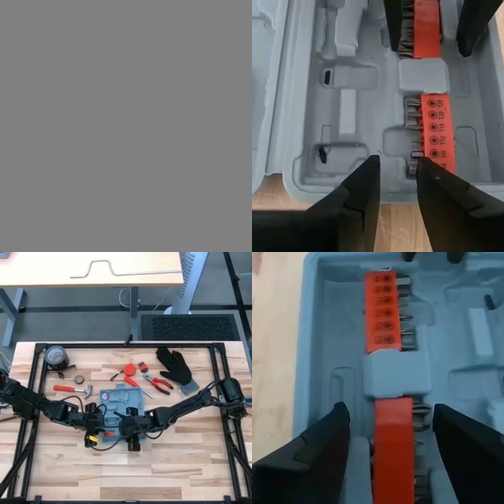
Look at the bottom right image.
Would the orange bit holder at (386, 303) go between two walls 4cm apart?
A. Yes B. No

A.

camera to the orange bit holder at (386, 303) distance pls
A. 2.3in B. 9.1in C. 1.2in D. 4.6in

D.

